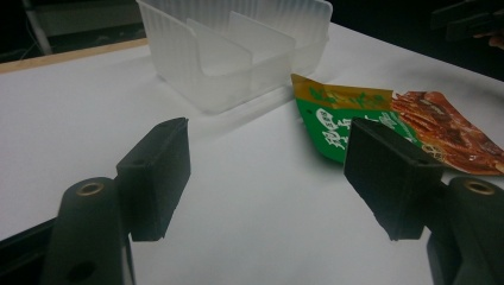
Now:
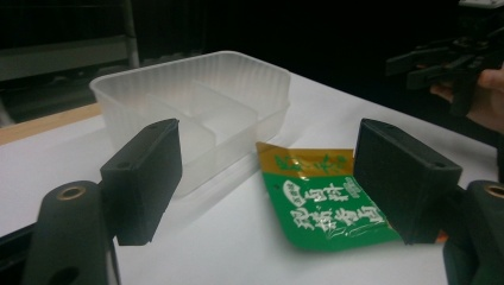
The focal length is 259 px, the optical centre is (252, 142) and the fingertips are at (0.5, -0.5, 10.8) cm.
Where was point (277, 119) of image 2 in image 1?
[315, 53]
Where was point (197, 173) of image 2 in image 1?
[232, 91]
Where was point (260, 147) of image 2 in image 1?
[296, 79]
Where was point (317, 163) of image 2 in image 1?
[353, 98]
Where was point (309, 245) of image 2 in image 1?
[339, 159]
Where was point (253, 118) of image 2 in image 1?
[291, 45]
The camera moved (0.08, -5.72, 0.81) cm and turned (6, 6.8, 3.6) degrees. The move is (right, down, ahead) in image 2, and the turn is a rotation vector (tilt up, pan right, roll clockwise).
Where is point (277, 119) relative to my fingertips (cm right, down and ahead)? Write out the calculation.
Same point in image 1: (315, 53)
Lens distortion: small
Corrected for the turn = (315, 53) rotated by (-6, -6.8, -3.6) degrees = (277, 81)
Parallax in y = 81 - 119 = -38 px
Pixels from centre = 81 - 142 = -61 px
Depth = (focal length * move down - pixels from centre * move ahead) / parallax = (259 * (-5.72) - (-61) * 0.81) / (-38) = (-1481.48 - (-49.41)) / (-38) = -1432.07 / (-38) = 37.7 cm
Right of the camera = (x - centre x) * depth / focal length = (277 - 252) * 37.7 / 259 = 3.6 cm
Down from the camera = (y - centre y) * depth / focal length = (119 - 142) * 37.7 / 259 = -3.3 cm
Offset = (right, down, depth) - fingertips = (3.6, -3.3, 37.7) - (0.5, -0.5, 10.8) = (3.1, -2.8, 26.9) cm
Between the fingers? no
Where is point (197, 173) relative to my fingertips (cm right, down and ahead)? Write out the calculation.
Same point in image 1: (232, 91)
Lens distortion: small
Corrected for the turn = (232, 91) rotated by (-6, -6.8, -3.6) degrees = (199, 120)
Parallax in y = 120 - 173 = -53 px
Pixels from centre = 120 - 142 = -22 px
Depth = (focal length * move down - pixels from centre * move ahead) / parallax = (259 * (-5.72) - (-22) * 0.81) / (-53) = (-1481.48 - (-17.82)) / (-53) = -1463.66 / (-53) = 27.6 cm
Right of the camera = (x - centre x) * depth / focal length = (197 - 252) * 27.6 / 259 = -5.9 cm
Down from the camera = (y - centre y) * depth / focal length = (173 - 142) * 27.6 / 259 = 3.3 cm
Offset = (right, down, depth) - fingertips = (-5.9, 3.3, 27.6) - (0.5, -0.5, 10.8) = (-6.4, 3.8, 16.8) cm
Between the fingers? no
